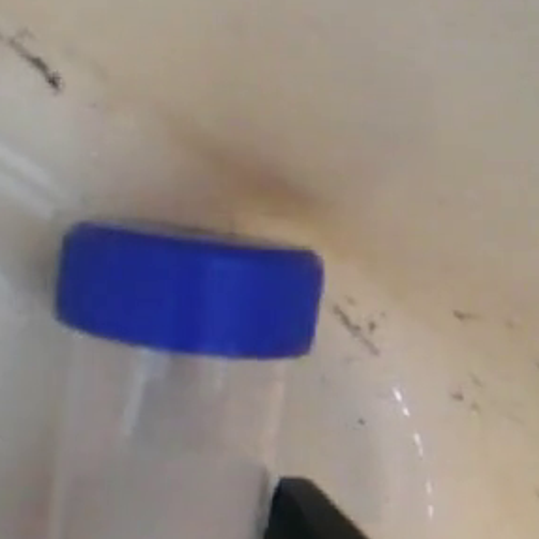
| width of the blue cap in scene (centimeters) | 1.4 |
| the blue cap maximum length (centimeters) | 3.3 |
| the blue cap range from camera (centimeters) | 10.7 |
